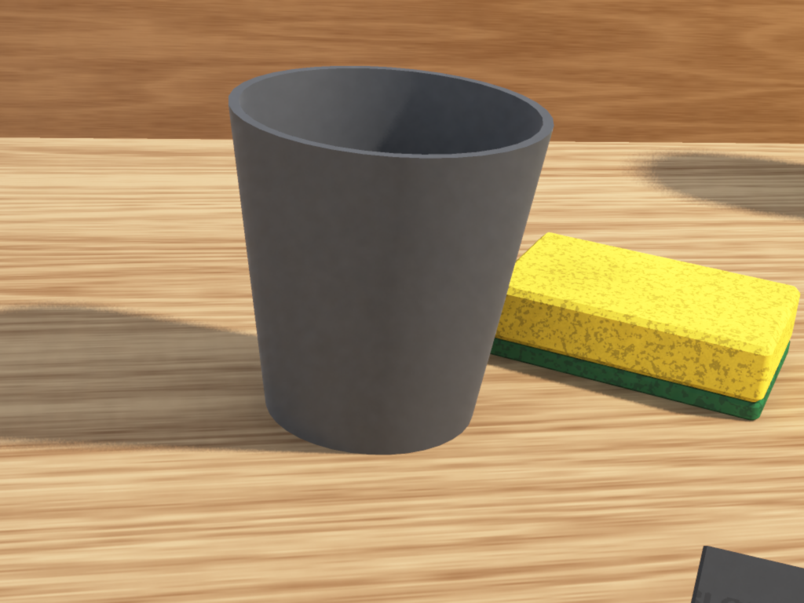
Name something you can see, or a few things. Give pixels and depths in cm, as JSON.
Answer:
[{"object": "cup", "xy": [381, 244], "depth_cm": 35.7}]

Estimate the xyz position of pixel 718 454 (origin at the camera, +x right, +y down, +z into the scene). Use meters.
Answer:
(0.094, 0.046, 0.409)

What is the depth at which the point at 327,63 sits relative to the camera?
924 mm

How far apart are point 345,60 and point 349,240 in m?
0.587

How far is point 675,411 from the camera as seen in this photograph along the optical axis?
433 mm

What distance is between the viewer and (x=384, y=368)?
37.8 centimetres

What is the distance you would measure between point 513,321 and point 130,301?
13.3 centimetres

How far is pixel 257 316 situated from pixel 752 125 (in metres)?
0.699

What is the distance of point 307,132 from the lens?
1.380 feet

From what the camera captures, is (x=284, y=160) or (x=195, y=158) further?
(x=195, y=158)

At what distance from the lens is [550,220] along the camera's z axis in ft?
1.927

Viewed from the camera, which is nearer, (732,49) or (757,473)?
(757,473)

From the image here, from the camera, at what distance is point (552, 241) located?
49.2cm

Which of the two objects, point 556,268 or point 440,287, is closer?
point 440,287

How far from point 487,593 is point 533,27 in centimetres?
66.6

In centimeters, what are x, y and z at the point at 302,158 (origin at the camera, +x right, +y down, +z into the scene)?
(-2.5, -3.7, 35.1)

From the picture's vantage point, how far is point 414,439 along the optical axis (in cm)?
39.4

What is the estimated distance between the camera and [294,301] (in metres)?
0.376
